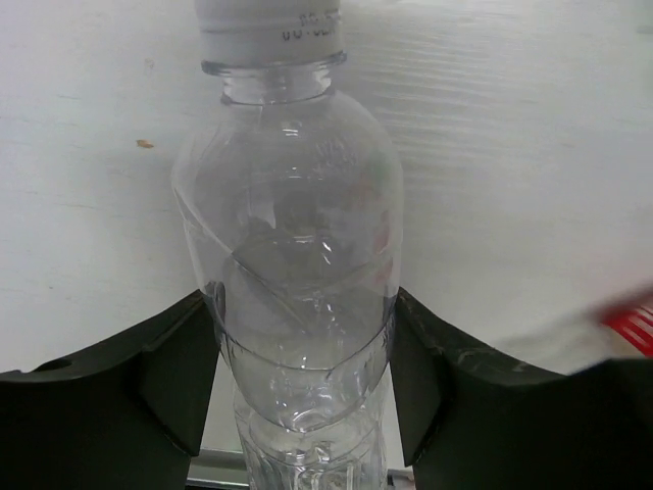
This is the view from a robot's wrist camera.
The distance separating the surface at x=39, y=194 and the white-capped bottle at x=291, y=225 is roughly 11.0 cm.
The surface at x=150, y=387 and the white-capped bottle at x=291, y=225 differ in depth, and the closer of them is the surface at x=150, y=387.
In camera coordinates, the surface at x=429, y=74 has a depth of 13.4 cm.
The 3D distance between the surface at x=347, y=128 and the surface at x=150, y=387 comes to 10.5 cm.
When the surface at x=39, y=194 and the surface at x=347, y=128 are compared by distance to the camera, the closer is the surface at x=347, y=128.
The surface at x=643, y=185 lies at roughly 15.0 cm from the camera.
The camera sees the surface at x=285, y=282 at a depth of 14.6 cm.
